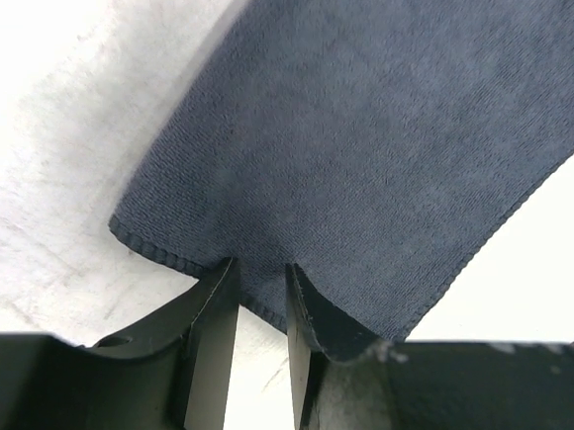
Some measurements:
Of the two, pixel (438, 190) and pixel (152, 104), which one is farther back?
1) pixel (438, 190) 2) pixel (152, 104)
Answer: 1) pixel (438, 190)
What's the distance to pixel (416, 83) from the camera position?
1) 38 centimeters 2) 23 centimeters 3) 14 centimeters
Answer: 3) 14 centimeters
I want to know how far pixel (251, 221) is from the camera.
1) 15 centimeters 2) 28 centimeters
Answer: 1) 15 centimeters
